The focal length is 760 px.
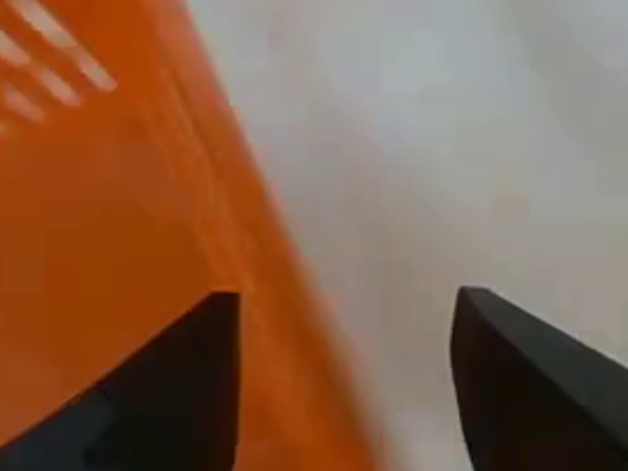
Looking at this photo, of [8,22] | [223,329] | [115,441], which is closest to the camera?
[115,441]

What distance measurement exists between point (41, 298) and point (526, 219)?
104mm

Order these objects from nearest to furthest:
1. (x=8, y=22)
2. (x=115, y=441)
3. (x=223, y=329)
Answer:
(x=115, y=441), (x=223, y=329), (x=8, y=22)

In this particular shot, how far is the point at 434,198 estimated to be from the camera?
0.16 metres

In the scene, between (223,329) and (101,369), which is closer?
(223,329)

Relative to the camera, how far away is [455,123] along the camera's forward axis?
0.16m

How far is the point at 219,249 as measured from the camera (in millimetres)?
158

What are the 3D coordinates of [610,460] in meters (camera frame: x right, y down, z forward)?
(0.025, 0.019, 0.065)

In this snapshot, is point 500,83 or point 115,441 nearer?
point 115,441

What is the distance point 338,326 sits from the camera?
0.16 metres

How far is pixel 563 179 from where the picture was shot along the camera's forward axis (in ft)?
0.54

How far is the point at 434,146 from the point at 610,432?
10.1 centimetres

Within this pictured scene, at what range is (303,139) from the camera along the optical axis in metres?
0.16

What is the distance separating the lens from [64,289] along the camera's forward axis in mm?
156

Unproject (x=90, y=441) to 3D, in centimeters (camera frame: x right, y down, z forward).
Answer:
(-1.9, 1.7, 6.2)

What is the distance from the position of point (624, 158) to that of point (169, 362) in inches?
4.80

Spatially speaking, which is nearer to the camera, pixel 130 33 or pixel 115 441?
pixel 115 441

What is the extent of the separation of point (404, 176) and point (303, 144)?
2.2cm

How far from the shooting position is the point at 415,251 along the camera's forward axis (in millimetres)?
161

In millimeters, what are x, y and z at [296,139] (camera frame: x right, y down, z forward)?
(-4, -20, 157)

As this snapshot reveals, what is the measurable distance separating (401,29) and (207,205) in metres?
0.06

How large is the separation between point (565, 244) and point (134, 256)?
0.300 feet

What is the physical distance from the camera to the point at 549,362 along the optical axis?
0.265 feet
